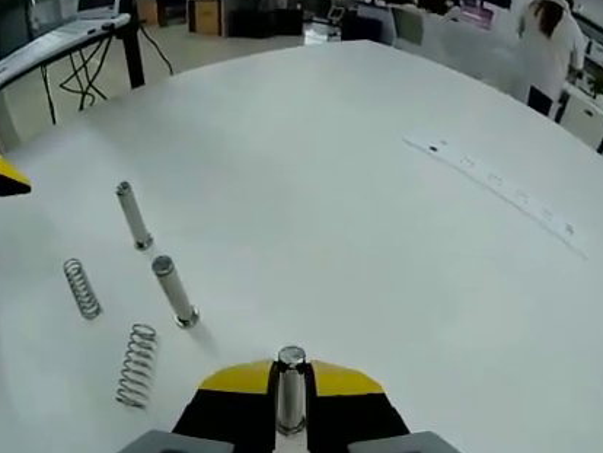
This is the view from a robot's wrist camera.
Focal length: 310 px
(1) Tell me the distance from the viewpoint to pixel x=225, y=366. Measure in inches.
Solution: I'd say 6.5 in.
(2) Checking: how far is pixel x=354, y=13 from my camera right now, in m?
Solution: Around 3.776 m.
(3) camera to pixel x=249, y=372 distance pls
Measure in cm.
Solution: 9.4 cm or so.
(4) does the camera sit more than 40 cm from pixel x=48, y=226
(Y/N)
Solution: N
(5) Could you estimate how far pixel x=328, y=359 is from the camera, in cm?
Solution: I'd estimate 17.5 cm.
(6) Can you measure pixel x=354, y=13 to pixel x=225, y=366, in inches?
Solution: It comes to 194.7 in.
